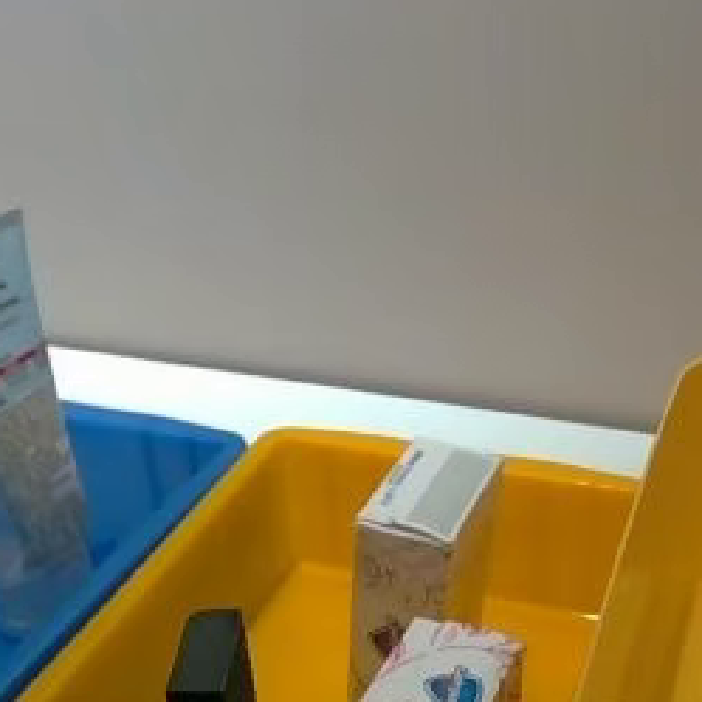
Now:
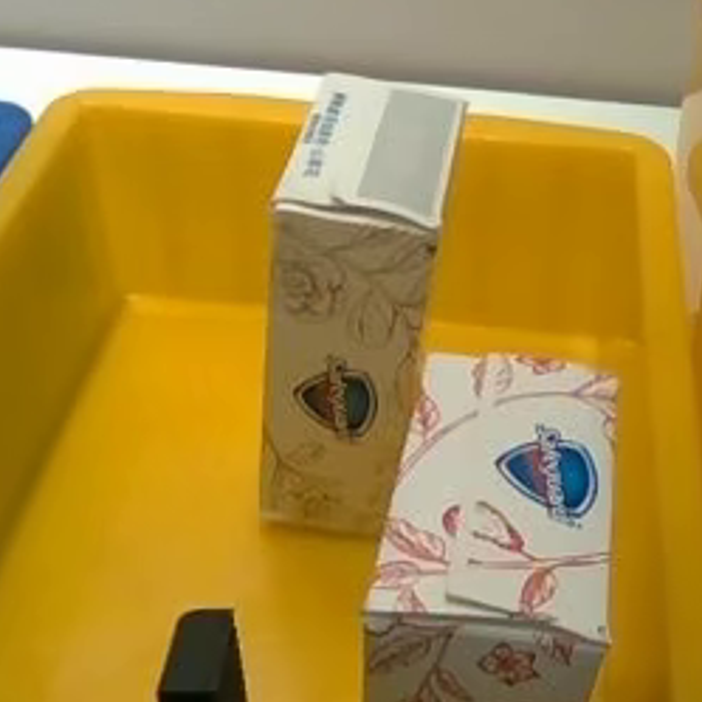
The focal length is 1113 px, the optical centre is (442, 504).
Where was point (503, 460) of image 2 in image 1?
[428, 681]
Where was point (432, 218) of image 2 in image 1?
[449, 537]
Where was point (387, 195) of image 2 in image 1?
[425, 521]
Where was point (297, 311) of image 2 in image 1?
[369, 585]
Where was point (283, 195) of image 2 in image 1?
[362, 515]
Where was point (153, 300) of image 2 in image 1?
[316, 565]
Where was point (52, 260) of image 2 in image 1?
[244, 535]
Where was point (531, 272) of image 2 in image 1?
[572, 568]
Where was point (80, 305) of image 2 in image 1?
[261, 565]
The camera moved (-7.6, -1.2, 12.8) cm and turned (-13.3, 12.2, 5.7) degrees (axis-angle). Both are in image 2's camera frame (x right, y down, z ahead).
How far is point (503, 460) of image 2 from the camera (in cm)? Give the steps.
In image 1: (428, 681)
Lens distortion: small
With the camera's turn undone = (428, 681) rotated by (13.3, -12.2, -5.7) degrees = (192, 434)
Parallax in x = 192 - 503 = -311 px
Pixels from centre = 192 - 442 = -250 px
Depth = (focal length * move right - pixels from centre * move ahead) / parallax = (1113 * (-7.6) - (-250) * 12.8) / (-311) = (-8458.8 - (-3200)) / (-311) = -5258.8 / (-311) = 16.9 cm
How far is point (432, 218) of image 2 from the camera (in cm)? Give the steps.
In image 1: (449, 537)
Lens distortion: small
With the camera's turn undone = (449, 537) rotated by (13.3, -12.2, -5.7) degrees = (196, 284)
Parallax in x = 196 - 432 = -236 px
Pixels from centre = 196 - 442 = -246 px
Depth = (focal length * move right - pixels from centre * move ahead) / parallax = (1113 * (-7.6) - (-246) * 12.8) / (-236) = (-8458.8 - (-3148.8)) / (-236) = -5310 / (-236) = 22.5 cm
